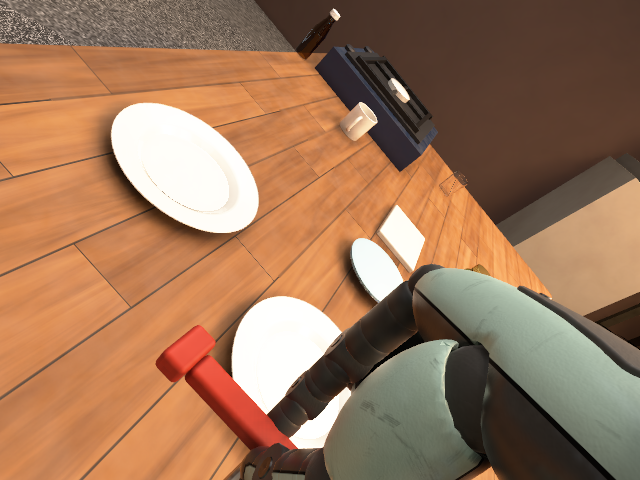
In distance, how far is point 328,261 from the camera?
836 mm

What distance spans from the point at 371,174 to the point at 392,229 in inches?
9.64

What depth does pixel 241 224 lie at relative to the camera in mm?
674

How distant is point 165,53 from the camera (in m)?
0.834

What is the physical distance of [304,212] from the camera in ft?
2.869

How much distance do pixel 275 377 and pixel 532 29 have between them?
11.860ft

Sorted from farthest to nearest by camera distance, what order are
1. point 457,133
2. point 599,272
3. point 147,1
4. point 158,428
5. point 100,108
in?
point 457,133, point 599,272, point 147,1, point 100,108, point 158,428

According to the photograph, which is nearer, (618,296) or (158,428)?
(158,428)

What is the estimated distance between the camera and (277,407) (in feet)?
0.467

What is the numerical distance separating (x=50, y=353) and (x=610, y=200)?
10.759ft

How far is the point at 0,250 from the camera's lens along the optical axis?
0.419 metres

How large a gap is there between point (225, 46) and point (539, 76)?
245.5cm

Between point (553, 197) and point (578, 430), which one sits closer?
point (578, 430)

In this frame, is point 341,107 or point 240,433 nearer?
point 240,433

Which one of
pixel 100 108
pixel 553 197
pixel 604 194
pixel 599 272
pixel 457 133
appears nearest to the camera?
pixel 100 108

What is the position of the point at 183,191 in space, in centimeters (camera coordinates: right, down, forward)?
(-21.5, -7.6, 64.5)

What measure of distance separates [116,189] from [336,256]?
17.73 inches

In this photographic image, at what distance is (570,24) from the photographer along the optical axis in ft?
10.126

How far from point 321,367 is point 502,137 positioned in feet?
12.681

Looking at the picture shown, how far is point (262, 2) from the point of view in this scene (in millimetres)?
3836

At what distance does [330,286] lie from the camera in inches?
31.22

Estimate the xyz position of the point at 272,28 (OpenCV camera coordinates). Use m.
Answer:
(-0.439, -1.954, 3.788)

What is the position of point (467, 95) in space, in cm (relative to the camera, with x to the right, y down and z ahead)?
(126.5, -124.0, 351.6)
